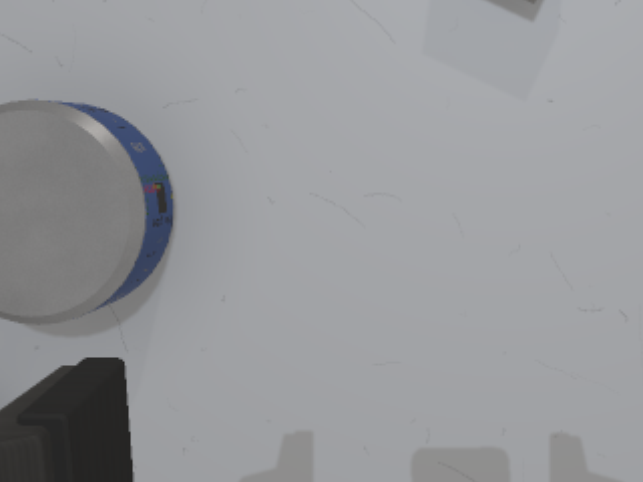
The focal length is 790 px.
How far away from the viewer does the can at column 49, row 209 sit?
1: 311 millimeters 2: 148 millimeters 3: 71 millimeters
1: 311 millimeters
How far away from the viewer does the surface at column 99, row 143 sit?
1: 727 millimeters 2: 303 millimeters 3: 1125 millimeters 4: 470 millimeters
2: 303 millimeters
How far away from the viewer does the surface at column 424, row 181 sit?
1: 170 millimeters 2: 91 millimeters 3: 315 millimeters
3: 315 millimeters
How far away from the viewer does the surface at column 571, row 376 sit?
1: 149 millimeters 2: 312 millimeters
2: 312 millimeters
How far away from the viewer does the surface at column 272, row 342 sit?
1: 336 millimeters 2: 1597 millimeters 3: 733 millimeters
1: 336 millimeters
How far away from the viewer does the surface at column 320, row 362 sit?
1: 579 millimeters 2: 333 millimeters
2: 333 millimeters
